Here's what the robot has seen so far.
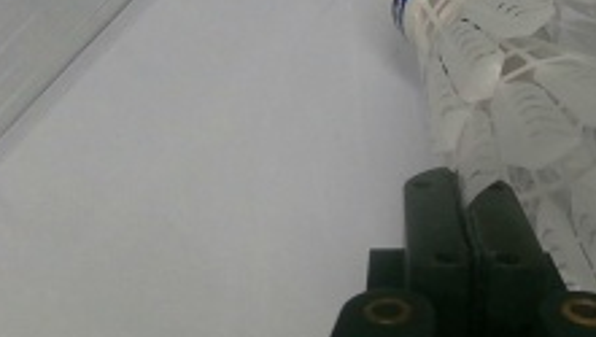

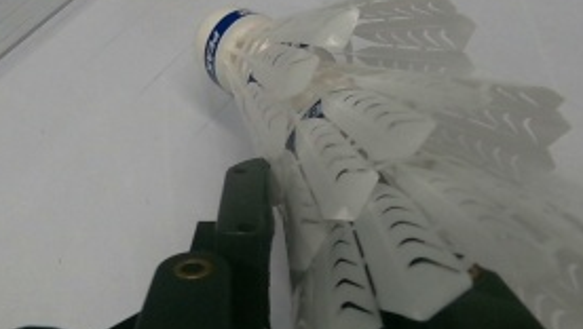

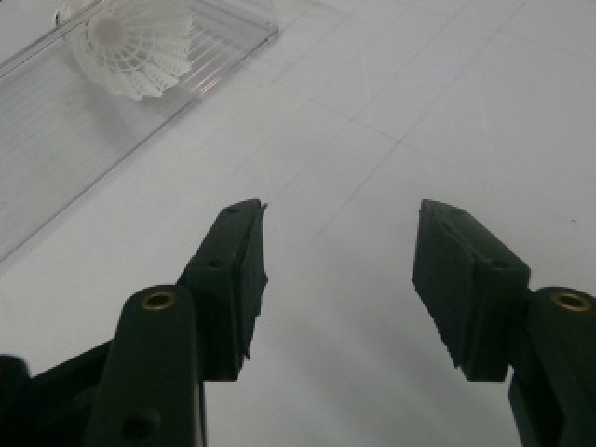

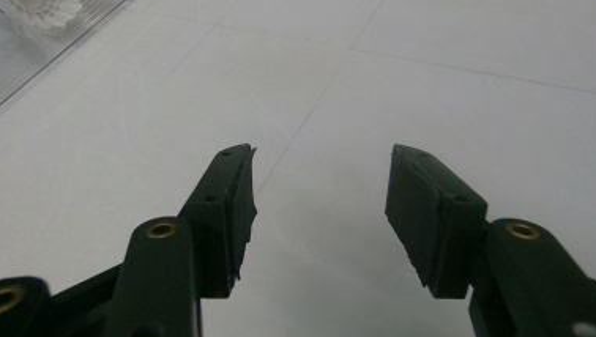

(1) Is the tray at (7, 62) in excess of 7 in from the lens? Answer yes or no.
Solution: Yes.
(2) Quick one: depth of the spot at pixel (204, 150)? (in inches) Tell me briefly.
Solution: 8.1 in or so.
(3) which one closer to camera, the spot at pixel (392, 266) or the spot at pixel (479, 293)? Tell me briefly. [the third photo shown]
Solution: The spot at pixel (479, 293), I think.
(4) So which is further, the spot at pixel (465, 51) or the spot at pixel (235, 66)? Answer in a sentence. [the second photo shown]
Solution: The spot at pixel (465, 51), it's more distant.
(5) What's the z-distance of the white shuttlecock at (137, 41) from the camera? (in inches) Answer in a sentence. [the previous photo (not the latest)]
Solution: It's roughly 9.6 in from the lens.
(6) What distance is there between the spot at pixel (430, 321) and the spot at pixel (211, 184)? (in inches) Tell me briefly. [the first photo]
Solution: ~4.9 in
